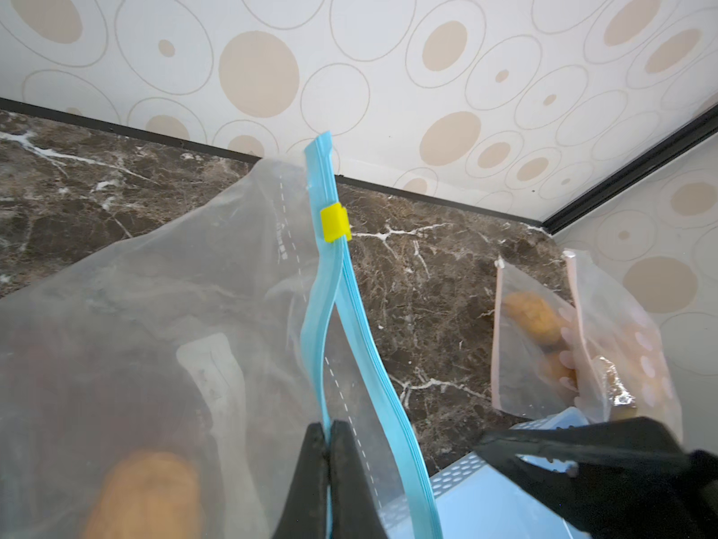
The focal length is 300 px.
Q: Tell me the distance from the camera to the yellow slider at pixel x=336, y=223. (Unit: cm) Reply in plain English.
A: Along the camera's viewing axis, the yellow slider at pixel x=336, y=223 is 12.5 cm out.
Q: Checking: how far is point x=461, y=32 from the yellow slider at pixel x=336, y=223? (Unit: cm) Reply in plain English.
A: The Euclidean distance from point x=461, y=32 to the yellow slider at pixel x=336, y=223 measures 41.9 cm.
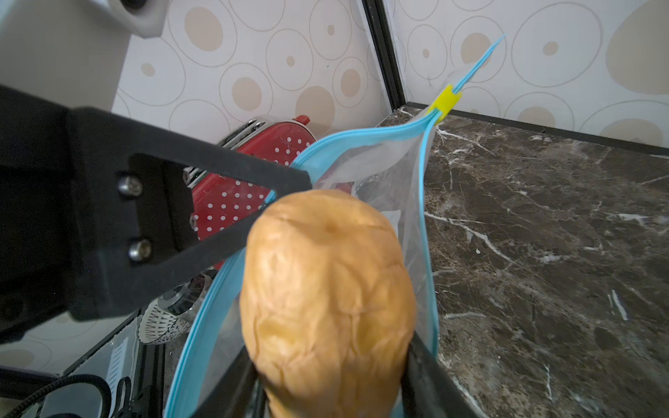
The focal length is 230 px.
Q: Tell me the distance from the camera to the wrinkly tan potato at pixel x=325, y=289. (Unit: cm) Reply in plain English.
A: Along the camera's viewing axis, the wrinkly tan potato at pixel x=325, y=289 is 6.1 cm out.
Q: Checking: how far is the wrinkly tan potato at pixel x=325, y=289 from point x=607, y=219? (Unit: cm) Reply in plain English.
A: The Euclidean distance from the wrinkly tan potato at pixel x=325, y=289 to point x=607, y=219 measures 36.6 cm.
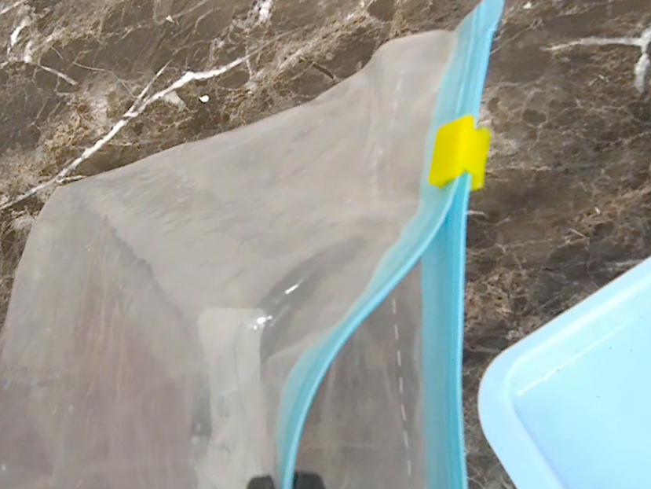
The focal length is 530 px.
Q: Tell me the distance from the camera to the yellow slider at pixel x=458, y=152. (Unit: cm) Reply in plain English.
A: Along the camera's viewing axis, the yellow slider at pixel x=458, y=152 is 11.7 cm out.
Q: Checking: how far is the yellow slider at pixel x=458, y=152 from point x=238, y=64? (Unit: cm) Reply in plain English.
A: The Euclidean distance from the yellow slider at pixel x=458, y=152 to point x=238, y=64 measures 24.5 cm.
